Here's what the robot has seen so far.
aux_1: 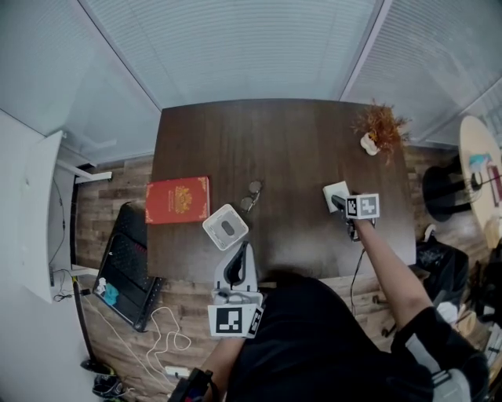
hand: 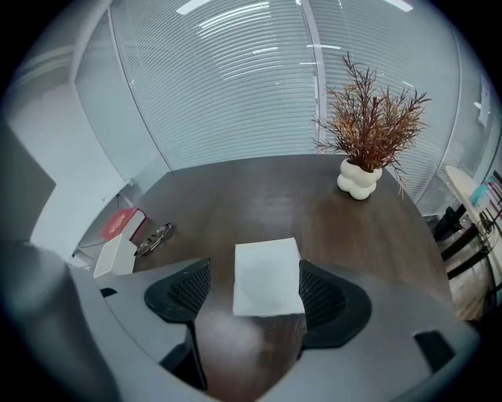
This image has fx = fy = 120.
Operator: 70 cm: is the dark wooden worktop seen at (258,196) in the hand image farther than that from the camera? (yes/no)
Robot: No
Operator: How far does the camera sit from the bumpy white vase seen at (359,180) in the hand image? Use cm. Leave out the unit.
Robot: 22.0
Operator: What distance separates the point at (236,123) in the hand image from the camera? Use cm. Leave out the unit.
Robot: 55.2
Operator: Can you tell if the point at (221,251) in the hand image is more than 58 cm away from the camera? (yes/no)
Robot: No
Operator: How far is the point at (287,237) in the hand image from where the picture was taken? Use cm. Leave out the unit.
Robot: 22.9
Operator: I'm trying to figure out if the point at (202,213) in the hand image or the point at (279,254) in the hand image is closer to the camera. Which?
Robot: point at (279,254) in the hand image
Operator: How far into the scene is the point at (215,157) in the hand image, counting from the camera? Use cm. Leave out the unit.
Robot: 71.7
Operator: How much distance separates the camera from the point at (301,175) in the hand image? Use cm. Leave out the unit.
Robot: 36.8
